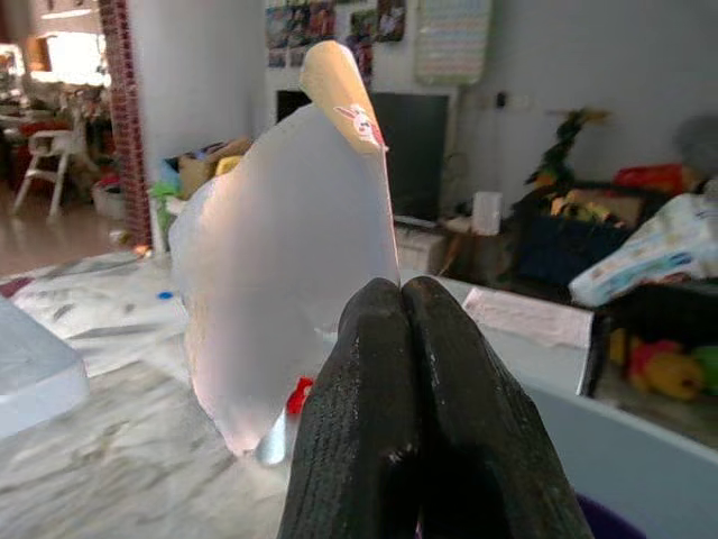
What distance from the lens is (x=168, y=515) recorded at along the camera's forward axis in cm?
110.4

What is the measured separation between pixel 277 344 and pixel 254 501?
118.2 centimetres

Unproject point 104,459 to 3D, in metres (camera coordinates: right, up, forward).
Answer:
(-0.696, -0.540, 1.261)

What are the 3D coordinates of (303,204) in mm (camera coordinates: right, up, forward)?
(-16, 17, 134)

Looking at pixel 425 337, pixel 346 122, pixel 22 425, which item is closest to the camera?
pixel 425 337

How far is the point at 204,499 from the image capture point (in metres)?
1.151

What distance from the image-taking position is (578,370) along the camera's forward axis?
944 mm

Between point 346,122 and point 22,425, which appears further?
point 22,425

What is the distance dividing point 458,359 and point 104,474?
1.447m

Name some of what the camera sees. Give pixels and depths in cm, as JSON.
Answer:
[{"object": "translucent plastic wrapper", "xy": [286, 304], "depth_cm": 14.4}]

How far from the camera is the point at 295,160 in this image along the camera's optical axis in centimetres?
12.7

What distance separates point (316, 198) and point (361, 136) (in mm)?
26

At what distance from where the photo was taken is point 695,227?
4.067ft

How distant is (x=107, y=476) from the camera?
3.964ft

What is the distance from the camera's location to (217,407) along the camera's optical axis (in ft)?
0.515

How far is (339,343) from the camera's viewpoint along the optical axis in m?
0.073

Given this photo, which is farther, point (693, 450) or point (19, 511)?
point (19, 511)
